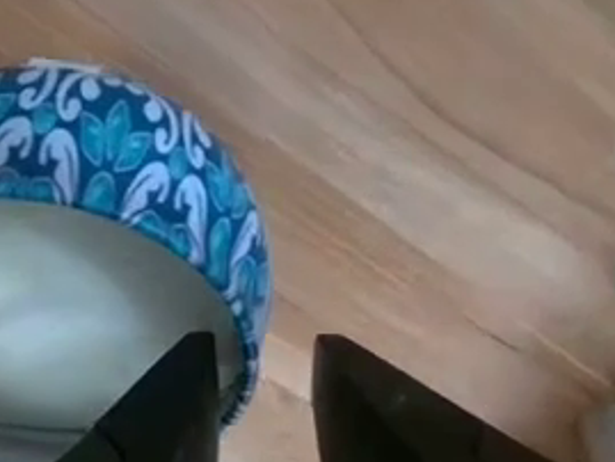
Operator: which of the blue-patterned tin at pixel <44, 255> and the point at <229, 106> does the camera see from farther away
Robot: The point at <229, 106>
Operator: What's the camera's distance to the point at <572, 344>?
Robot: 6.9 in
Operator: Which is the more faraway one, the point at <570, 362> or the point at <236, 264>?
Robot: The point at <570, 362>
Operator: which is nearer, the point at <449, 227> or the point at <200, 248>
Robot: The point at <200, 248>
